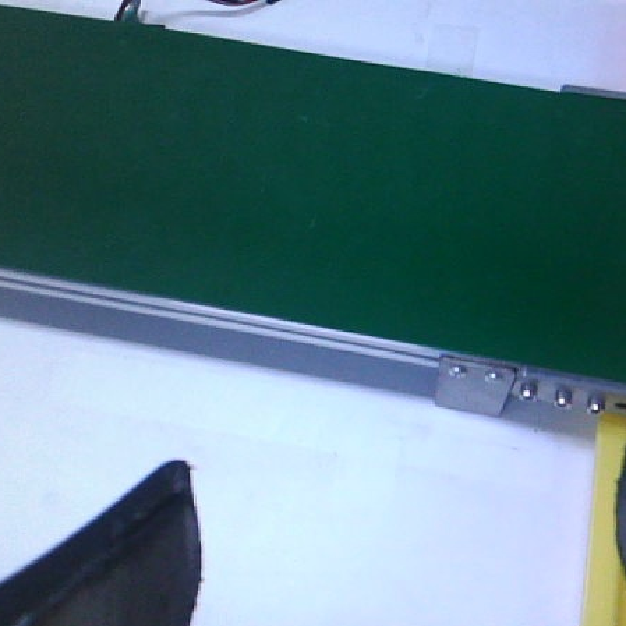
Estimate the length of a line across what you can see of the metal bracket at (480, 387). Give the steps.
Actual size ≈ 3.3 cm
Edges: (437, 380), (509, 392)
Size in pixels = √((509 − 437)² + (392 − 380)²) = 73 px
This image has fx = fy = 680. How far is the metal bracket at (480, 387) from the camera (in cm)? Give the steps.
Depth = focal length × actual size / size in pixels = 680 × 3.3 / 73 = 30.7 cm
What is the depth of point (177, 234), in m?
0.313
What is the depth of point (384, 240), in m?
0.311
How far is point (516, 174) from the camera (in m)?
0.324
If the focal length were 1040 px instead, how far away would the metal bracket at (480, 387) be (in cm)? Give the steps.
Depth = focal length × actual size / size in pixels = 1040 × 3.3 / 73 = 47.0 cm
